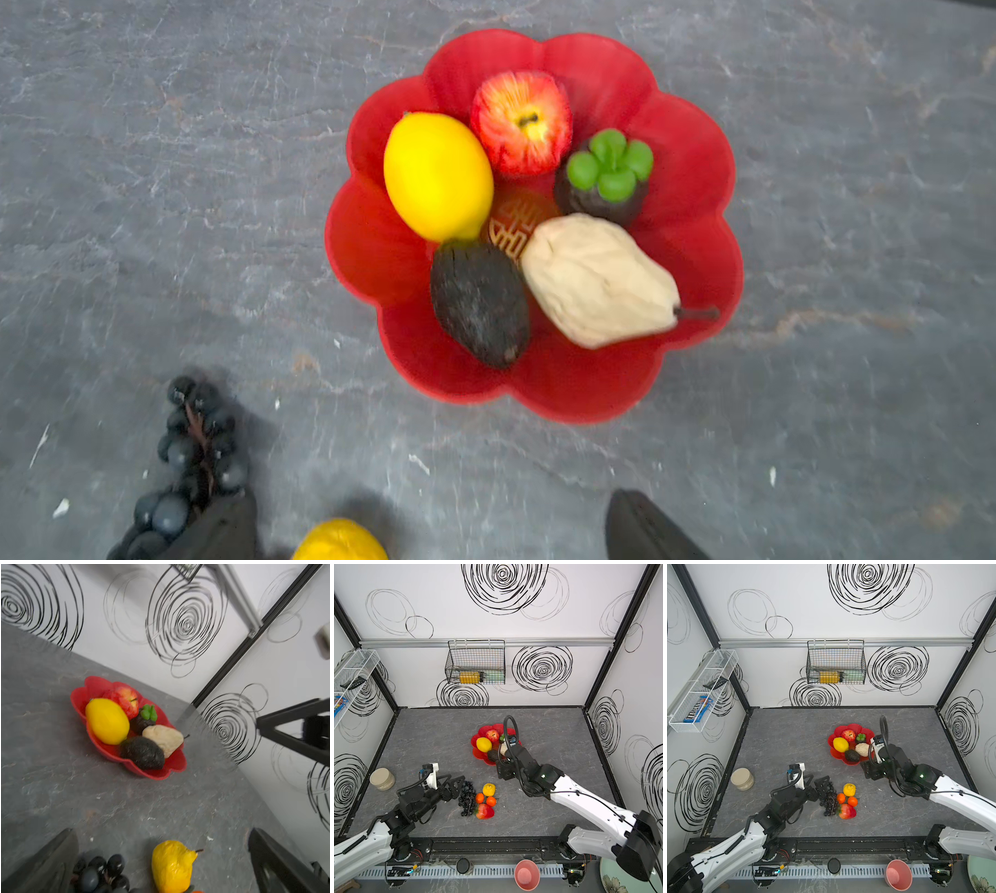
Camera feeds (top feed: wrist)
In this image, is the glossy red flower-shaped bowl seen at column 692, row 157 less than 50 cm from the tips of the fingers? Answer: yes
